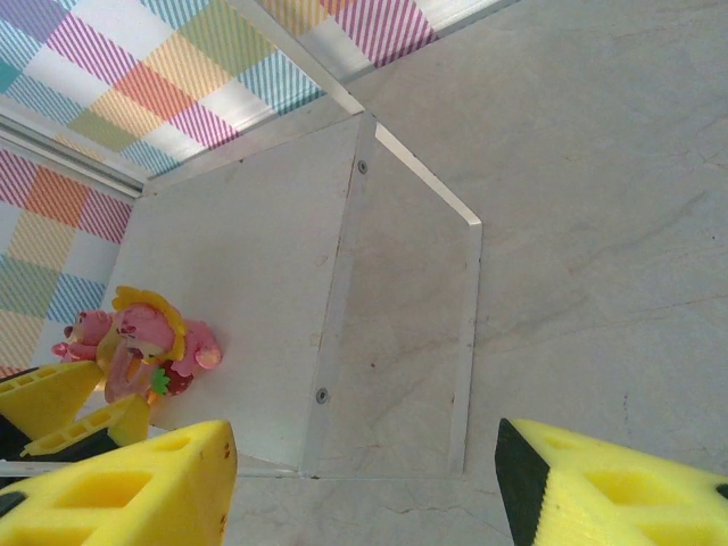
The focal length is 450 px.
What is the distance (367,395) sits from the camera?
0.394 m

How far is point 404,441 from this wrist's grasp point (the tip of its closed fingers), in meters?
0.284

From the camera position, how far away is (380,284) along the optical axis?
426 mm

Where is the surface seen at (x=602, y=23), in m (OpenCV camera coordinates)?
(0.204, -0.210, 0.370)

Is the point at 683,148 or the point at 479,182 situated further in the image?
the point at 479,182

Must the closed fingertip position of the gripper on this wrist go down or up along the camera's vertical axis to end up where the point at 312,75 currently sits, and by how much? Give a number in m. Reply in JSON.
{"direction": "up", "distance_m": 0.142}

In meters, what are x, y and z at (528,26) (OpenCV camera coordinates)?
(0.160, -0.234, 0.418)

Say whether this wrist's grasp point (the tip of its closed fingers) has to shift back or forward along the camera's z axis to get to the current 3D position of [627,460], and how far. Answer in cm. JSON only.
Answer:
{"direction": "back", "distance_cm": 2.2}

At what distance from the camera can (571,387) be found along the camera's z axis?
0.966 feet

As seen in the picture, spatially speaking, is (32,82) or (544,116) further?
(32,82)

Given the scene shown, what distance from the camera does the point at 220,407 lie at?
0.255m

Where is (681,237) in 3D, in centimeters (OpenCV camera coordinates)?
(20.7, -2.4, 28.4)

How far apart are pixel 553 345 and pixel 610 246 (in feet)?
0.260

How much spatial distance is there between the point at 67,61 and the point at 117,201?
0.337 m

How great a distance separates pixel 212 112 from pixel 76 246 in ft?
1.287

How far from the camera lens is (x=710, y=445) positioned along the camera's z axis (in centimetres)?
24.3

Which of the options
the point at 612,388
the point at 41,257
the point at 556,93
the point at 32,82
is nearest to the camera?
the point at 612,388

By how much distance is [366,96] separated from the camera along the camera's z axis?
53.4 centimetres

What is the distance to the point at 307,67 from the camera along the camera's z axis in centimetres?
23.5

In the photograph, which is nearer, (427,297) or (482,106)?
(427,297)

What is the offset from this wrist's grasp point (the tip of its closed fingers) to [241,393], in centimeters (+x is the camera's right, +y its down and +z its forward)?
(-6.6, 3.1, 15.5)

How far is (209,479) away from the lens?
7.9cm

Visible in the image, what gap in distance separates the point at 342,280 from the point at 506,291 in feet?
0.539

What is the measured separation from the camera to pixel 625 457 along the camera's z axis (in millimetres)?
71

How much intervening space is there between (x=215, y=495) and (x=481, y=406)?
0.278 metres

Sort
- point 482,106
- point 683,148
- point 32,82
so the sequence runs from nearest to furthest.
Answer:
point 683,148
point 482,106
point 32,82

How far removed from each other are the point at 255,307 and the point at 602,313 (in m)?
0.227
